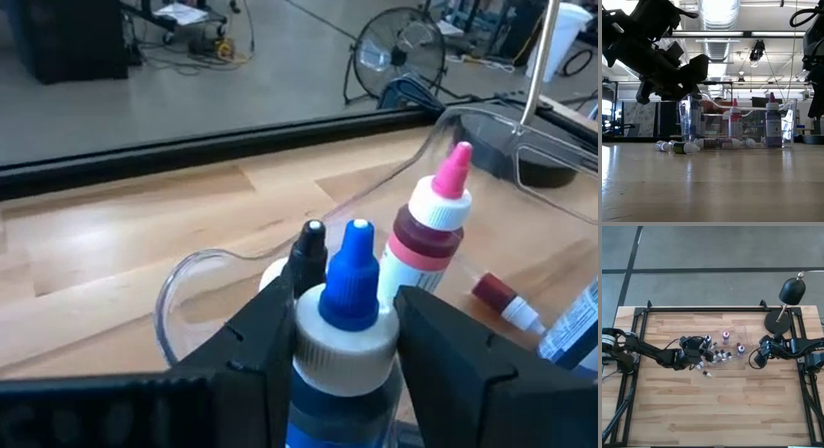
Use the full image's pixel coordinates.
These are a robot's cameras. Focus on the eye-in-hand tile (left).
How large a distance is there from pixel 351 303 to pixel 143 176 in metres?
0.298

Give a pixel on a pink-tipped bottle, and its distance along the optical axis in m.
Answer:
(431,230), 0.193 m

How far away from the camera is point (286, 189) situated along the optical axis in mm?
375

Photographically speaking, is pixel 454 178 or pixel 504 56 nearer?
pixel 454 178

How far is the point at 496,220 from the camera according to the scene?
39.9cm

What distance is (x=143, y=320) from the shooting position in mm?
236

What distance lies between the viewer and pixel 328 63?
286.6 cm

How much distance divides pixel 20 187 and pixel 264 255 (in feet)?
0.583

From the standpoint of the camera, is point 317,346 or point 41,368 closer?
point 317,346

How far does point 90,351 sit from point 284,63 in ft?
9.252

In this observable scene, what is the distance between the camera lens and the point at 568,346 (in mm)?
216

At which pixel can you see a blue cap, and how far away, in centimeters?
[349, 269], 8.6 centimeters

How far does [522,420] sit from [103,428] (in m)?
0.052

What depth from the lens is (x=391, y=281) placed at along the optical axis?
21.1 cm

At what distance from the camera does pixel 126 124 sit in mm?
1856

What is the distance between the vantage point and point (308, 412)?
96mm

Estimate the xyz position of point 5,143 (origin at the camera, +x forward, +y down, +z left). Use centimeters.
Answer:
(158.4, -30.8, 112.4)

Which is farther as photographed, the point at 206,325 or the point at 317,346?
the point at 206,325

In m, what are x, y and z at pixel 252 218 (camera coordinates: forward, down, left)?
(0.331, -0.004, 0.038)
